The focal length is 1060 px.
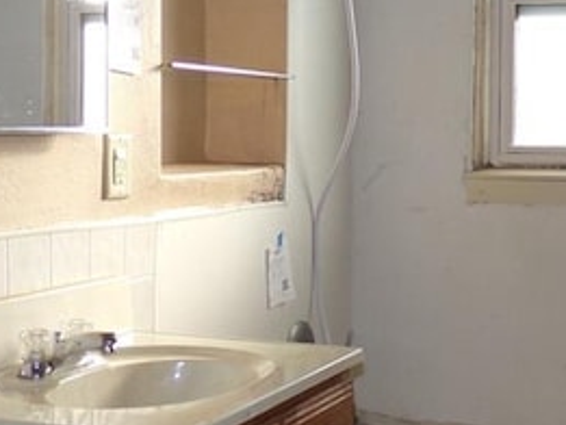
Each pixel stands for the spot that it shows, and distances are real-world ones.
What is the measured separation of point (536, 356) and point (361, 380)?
0.50 metres

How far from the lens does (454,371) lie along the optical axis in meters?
2.85

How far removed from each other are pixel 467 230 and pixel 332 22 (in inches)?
25.7

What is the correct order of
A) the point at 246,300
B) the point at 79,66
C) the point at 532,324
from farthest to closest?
the point at 532,324 > the point at 246,300 > the point at 79,66

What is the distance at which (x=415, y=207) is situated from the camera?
2.85 metres

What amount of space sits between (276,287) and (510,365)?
74 centimetres

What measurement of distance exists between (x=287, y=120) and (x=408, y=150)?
0.50 metres

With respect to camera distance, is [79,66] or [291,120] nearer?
[79,66]

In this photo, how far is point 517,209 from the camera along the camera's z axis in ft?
9.01

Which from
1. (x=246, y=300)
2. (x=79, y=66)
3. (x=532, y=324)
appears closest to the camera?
(x=79, y=66)

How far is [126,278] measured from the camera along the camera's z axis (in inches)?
74.0

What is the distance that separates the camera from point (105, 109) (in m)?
1.80

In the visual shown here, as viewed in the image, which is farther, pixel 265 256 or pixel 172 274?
pixel 265 256

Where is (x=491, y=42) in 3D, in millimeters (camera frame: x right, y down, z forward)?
(553, -452, 2776)

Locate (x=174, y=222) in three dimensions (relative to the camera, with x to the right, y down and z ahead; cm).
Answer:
(-20, 2, 202)

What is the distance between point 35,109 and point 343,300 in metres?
1.42

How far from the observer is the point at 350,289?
293 cm

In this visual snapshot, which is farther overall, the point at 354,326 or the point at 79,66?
the point at 354,326

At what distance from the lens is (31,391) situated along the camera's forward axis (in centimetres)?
146

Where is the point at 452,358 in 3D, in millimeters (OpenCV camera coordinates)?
(450, 385, 2851)

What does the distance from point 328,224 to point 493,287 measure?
46 cm

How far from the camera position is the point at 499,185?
9.04 ft

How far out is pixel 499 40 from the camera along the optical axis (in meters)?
2.77
